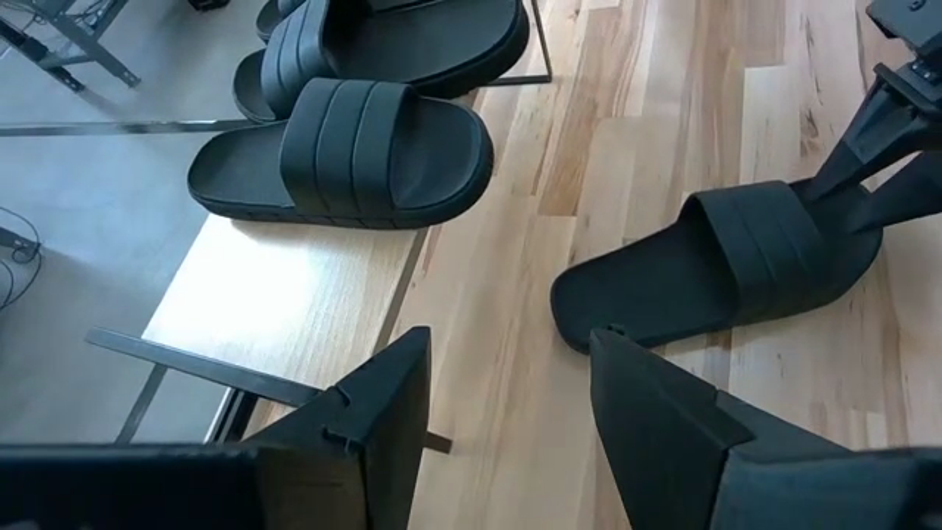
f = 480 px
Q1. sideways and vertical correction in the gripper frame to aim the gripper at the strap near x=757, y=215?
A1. 19 centimetres to the right, then 2 centimetres down

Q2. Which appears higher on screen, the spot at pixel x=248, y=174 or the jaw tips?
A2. the spot at pixel x=248, y=174

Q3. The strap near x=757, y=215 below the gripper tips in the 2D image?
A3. no

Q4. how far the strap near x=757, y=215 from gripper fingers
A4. 30 centimetres

